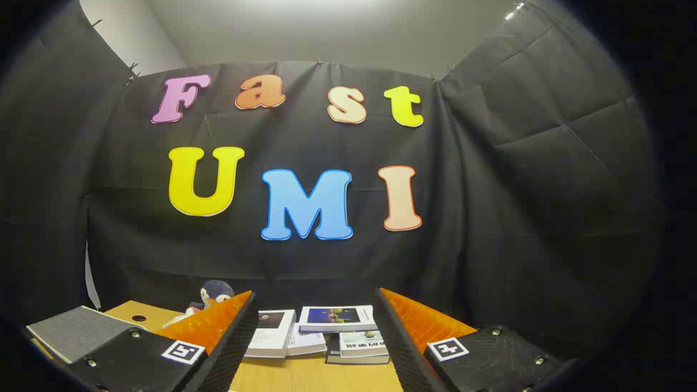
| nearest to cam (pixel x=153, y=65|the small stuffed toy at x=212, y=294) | the small stuffed toy at x=212, y=294 |
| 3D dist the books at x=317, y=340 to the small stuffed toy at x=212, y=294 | 333 mm |
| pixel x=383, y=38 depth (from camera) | 1969 mm |
